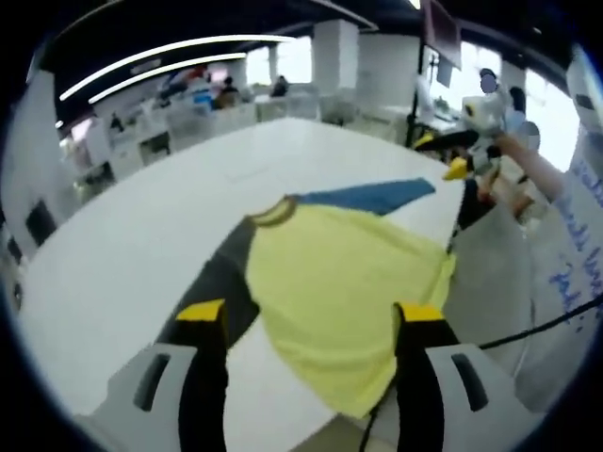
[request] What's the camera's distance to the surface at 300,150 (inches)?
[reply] 30.1
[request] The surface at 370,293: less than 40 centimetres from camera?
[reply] Yes.
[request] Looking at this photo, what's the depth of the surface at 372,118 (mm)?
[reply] 4391
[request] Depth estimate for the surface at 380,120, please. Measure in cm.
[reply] 428.6
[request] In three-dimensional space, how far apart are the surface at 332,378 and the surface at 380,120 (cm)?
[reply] 519.5
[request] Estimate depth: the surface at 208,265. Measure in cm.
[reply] 33.7
